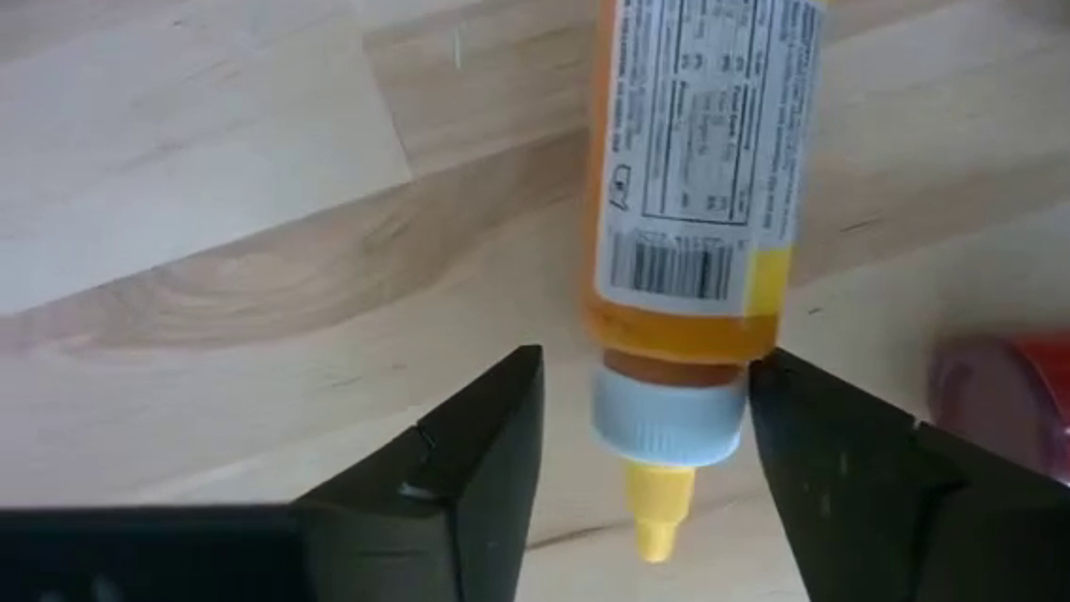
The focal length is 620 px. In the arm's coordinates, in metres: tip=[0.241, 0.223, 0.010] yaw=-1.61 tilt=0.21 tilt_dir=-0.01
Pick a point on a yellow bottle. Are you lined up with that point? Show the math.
Yellow bottle: pixel (714, 0)
Going straight down, the gripper lands at: (659, 378)
Offset right in the image ≈ 0.005 m
Offset up in the image ≈ 0.059 m
Image right, in the arm's axes = (cos(yaw), sin(yaw)) = (cos(-1.61), sin(-1.61)) = (-0.039, -0.999)
Image up, in the arm's axes = (-sin(yaw), cos(yaw)) = (0.999, -0.039)
Move = offset right × image right + offset up × image up = 0.005 × (-0.039, -0.999) + 0.059 × (0.999, -0.039) = (0.059, -0.007) m
New position = tip + move = (0.241, 0.223) + (0.059, -0.007) = (0.300, 0.216) m
Distance to move = √(0.059² + (-0.007)²) = 0.059 m
Lined up (within 0.02 m)? 0.059 ≥ 0.02, so no
